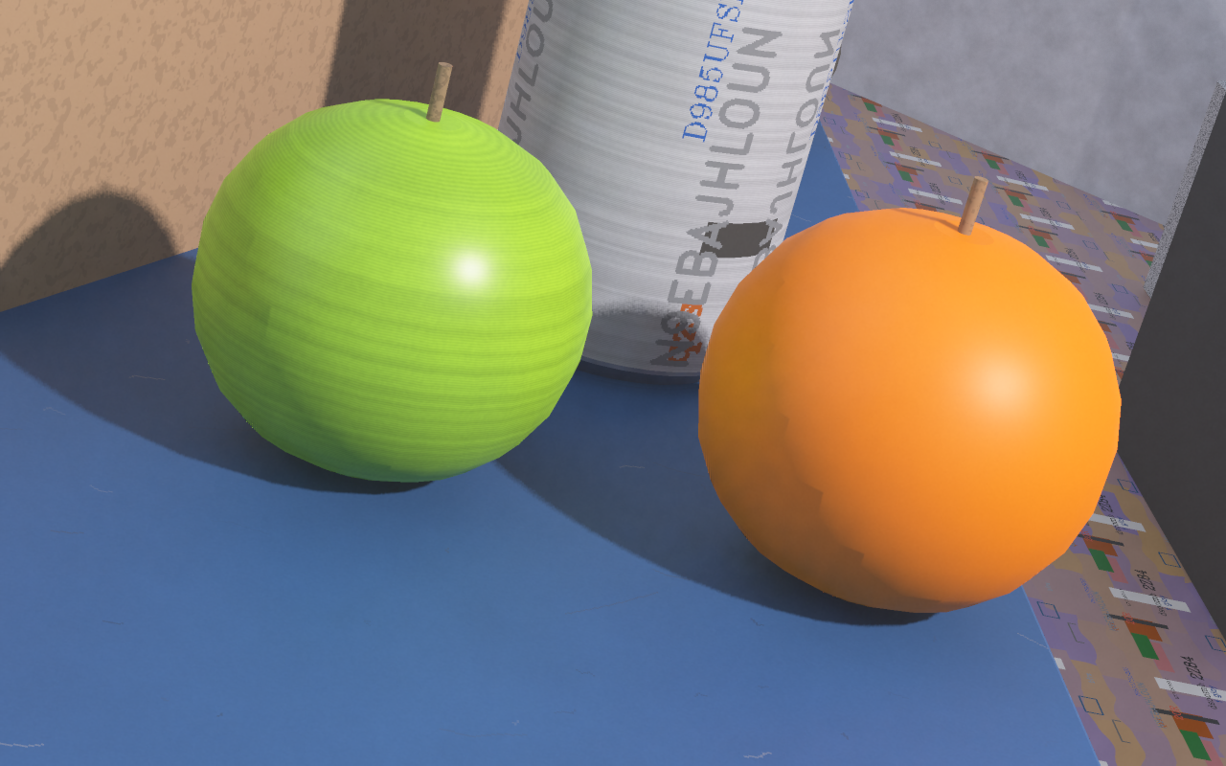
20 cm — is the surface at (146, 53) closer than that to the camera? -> no
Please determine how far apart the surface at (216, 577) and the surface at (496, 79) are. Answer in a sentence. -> Between the surface at (216, 577) and the surface at (496, 79), the distance is 25.2 cm.
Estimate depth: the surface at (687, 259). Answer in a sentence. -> From where the picture was taken, the surface at (687, 259) is about 48.8 cm away.
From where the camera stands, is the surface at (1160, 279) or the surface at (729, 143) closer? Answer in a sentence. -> Comparing how far the surface at (1160, 279) and the surface at (729, 143) are from the camera, the nearer is the surface at (729, 143).
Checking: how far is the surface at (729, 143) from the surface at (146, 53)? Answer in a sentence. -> Measured point to point, the surface at (729, 143) and the surface at (146, 53) are 11.7 cm apart.
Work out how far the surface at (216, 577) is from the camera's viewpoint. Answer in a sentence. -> The camera's distance to the surface at (216, 577) comes out to 38.3 cm.
